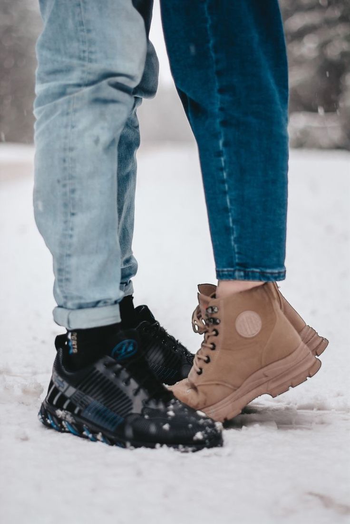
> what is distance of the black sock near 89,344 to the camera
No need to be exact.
43 inches or so.
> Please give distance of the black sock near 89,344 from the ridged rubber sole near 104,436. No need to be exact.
Looks like 5 inches.
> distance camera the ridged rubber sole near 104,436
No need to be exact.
Roughly 42 inches.
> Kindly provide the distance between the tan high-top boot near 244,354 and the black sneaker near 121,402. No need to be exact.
It's about 8 inches.
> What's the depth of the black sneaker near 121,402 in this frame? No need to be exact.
The depth is 42 inches.
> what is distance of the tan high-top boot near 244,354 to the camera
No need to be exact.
Approximately 45 inches.
